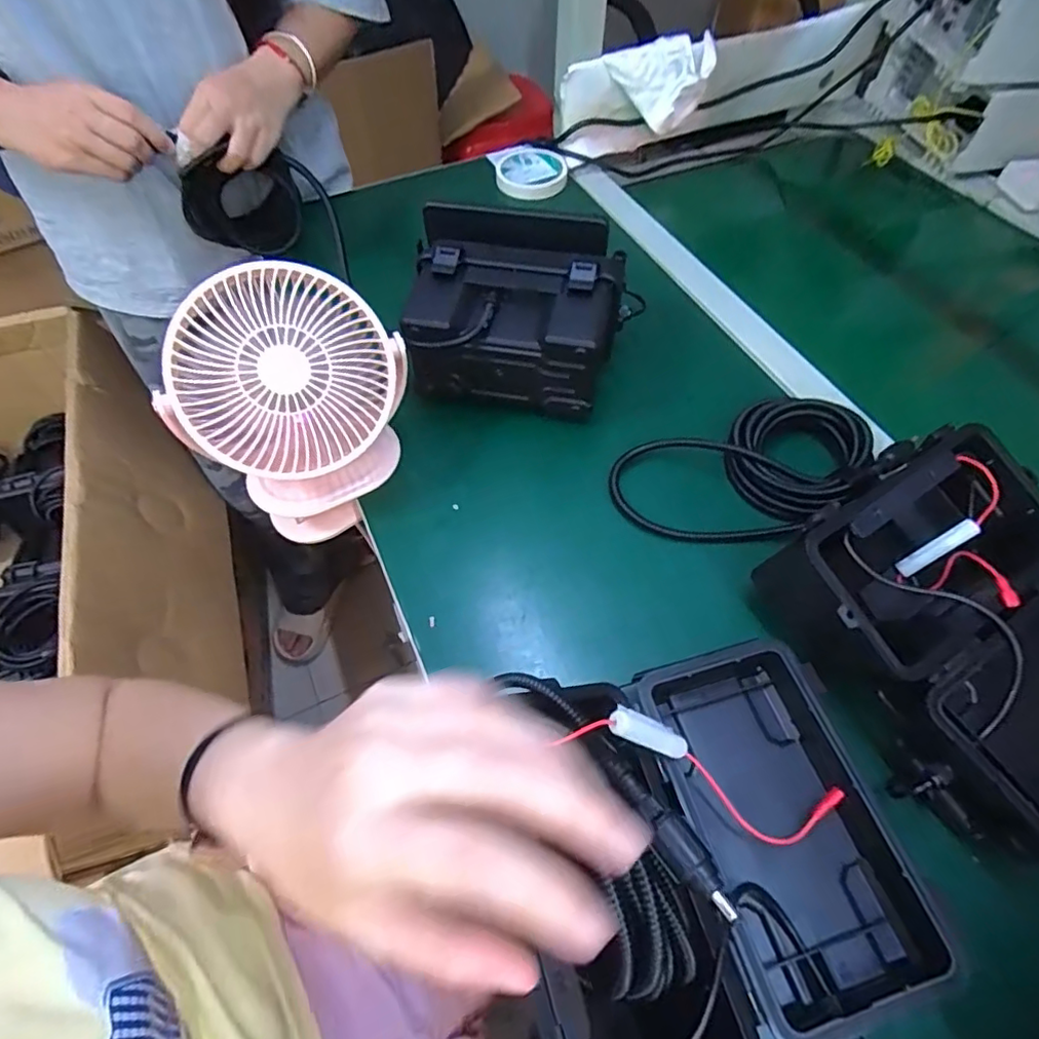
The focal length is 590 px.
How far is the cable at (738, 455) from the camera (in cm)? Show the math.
Edges: (626, 519), (872, 432)
Actual size ≈ 21.5 cm
Size in the image = sqrt((872 - 626)^2 + (519 - 432)^2) = 261 px
Distance = focal length * actual size / size in the image = 590 * 21.5 / 261 = 48.6 cm
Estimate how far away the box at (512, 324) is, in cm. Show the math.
Edges: (402, 312), (621, 311)
Actual size ≈ 19.5 cm
Size in the image = sqrt((621 - 402)^2 + (312 - 311)^2) = 219 px
Distance = focal length * actual size / size in the image = 590 * 19.5 / 219 = 52.5 cm
